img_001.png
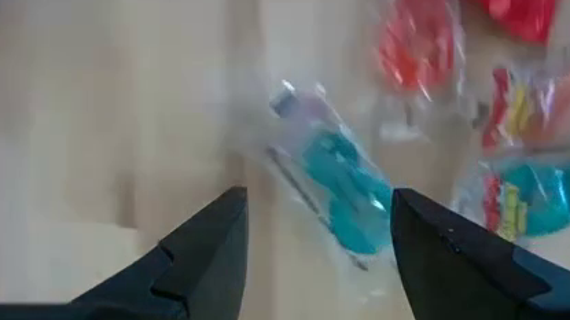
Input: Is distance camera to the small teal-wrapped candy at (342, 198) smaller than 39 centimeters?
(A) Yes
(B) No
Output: A
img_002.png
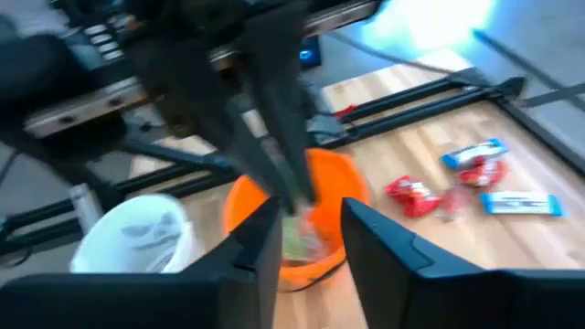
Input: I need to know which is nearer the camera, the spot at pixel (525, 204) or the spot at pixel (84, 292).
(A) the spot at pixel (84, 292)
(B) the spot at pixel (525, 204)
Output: A
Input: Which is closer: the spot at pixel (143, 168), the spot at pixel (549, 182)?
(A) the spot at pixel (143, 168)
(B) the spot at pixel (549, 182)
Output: B
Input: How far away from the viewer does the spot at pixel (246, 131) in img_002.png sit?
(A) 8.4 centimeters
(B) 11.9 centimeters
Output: B
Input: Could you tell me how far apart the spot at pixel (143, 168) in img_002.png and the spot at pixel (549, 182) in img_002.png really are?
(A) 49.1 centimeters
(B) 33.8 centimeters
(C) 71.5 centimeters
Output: C
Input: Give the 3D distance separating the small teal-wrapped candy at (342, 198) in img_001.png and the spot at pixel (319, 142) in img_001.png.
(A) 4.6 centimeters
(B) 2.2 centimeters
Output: B
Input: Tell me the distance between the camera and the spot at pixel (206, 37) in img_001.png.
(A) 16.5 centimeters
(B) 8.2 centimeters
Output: A
